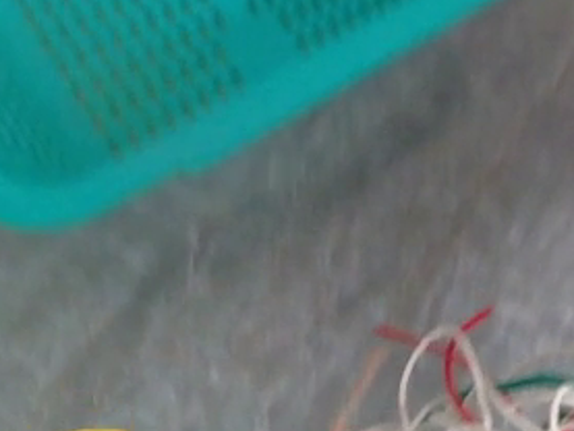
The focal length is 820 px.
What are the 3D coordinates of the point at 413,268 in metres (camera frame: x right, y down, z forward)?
(0.058, 0.024, 0.368)

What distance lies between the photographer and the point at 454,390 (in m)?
0.349

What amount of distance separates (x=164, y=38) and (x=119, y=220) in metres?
0.087

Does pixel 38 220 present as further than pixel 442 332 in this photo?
No

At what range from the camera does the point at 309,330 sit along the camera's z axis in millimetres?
360

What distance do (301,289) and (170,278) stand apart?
2.20 inches

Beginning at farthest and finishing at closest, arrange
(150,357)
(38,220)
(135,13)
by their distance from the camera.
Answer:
(135,13) → (150,357) → (38,220)

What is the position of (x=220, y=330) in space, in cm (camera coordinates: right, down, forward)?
(-2.7, 4.9, 35.9)

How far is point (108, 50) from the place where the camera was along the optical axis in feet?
1.258

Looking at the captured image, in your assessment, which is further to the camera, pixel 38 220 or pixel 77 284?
pixel 77 284

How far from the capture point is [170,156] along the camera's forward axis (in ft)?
0.877

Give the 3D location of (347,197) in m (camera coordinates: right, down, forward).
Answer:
(0.028, -0.008, 0.375)

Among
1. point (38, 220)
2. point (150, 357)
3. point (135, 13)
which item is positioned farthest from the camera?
point (135, 13)

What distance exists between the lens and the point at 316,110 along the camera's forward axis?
38.5 centimetres

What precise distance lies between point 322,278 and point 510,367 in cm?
9.3

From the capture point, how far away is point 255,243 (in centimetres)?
36.9

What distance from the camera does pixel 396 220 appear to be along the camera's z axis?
37.3 cm

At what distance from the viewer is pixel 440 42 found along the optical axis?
1.298ft

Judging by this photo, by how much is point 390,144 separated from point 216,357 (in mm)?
124

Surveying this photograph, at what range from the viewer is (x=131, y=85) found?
0.380 m

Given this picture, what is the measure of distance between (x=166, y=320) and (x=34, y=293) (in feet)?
0.181

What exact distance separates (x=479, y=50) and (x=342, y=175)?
96 mm
